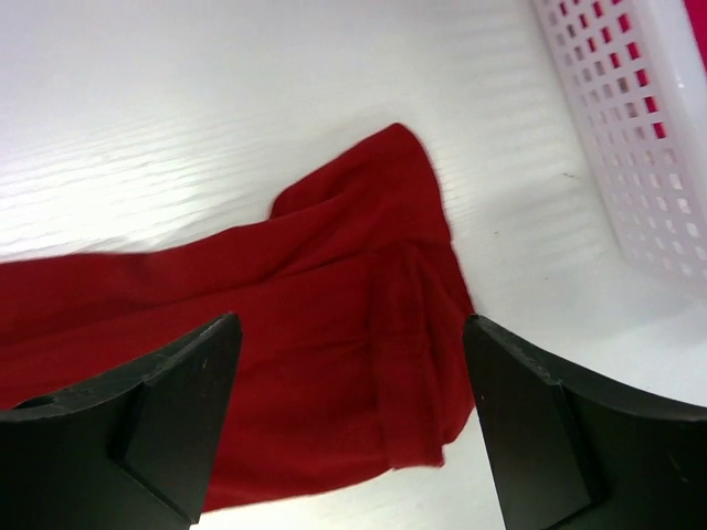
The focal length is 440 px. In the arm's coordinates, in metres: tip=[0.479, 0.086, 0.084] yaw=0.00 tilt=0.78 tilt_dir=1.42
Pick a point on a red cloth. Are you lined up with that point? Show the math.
Red cloth: pixel (345, 287)
Spot straight below the gripper: (330, 290)
Offset right in the image ≈ 0.007 m
Offset up in the image ≈ 0.001 m
Image right, in the arm's axes = (cos(yaw), sin(yaw)) = (cos(0.00), sin(0.00)) = (1.000, 0.000)
Image up, in the arm's axes = (-sin(yaw), cos(yaw)) = (0.000, 1.000)
Move = offset right × image right + offset up × image up = 0.007 × (1.000, 0.000) + 0.001 × (0.000, 1.000) = (0.007, 0.001) m
Target = tip + move = (0.479, 0.086) + (0.007, 0.001) = (0.486, 0.087) m
Distance to move = √(0.007² + 0.001²) = 0.007 m
Lined up (within 0.02 m)? 0.007 < 0.02, so yes
